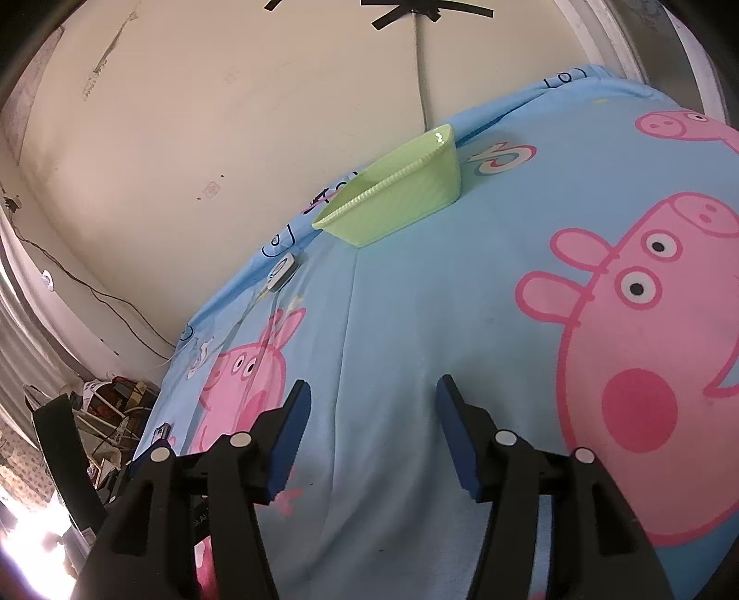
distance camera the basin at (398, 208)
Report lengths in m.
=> 0.253 m
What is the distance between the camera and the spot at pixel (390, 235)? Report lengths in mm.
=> 281 mm
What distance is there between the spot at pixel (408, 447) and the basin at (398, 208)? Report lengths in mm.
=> 210 mm
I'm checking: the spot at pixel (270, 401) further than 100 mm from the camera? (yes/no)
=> yes
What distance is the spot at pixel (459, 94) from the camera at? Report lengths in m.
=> 0.335 m
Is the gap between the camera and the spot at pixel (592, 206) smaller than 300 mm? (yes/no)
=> yes
